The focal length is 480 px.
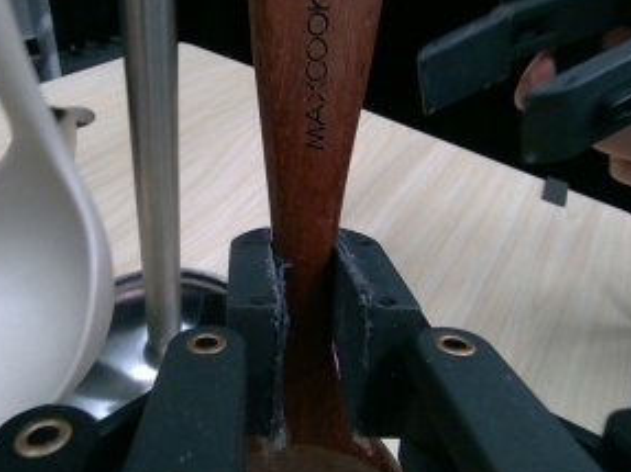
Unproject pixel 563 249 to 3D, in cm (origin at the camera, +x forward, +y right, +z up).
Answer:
(43.6, 21.1, -1.1)

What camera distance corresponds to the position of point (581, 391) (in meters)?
0.321

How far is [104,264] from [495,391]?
12.0 centimetres

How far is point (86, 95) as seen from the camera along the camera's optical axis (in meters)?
0.497

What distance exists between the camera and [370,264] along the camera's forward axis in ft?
0.302

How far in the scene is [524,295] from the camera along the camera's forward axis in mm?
380

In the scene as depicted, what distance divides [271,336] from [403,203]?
0.380 metres

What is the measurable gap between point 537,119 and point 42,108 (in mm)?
141

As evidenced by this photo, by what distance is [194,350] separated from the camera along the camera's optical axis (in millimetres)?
68

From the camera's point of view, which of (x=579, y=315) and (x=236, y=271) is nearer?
(x=236, y=271)

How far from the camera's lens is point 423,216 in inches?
17.18

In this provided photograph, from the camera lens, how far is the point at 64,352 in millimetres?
143

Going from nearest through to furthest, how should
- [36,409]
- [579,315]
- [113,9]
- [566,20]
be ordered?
[36,409] < [566,20] < [579,315] < [113,9]

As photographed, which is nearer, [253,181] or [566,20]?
[566,20]

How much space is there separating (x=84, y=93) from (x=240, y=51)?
1.296 metres

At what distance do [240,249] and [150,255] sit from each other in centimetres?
13.0

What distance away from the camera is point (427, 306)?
352mm

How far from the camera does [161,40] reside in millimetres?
153

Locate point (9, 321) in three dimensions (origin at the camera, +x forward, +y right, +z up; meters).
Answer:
(0.145, -0.100, -0.028)

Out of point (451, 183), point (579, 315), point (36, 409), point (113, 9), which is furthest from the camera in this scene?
point (113, 9)

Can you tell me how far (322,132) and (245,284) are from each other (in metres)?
0.030

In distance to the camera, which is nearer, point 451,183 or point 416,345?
point 416,345

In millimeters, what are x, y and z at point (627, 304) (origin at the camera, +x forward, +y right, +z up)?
(398, 239, -53)
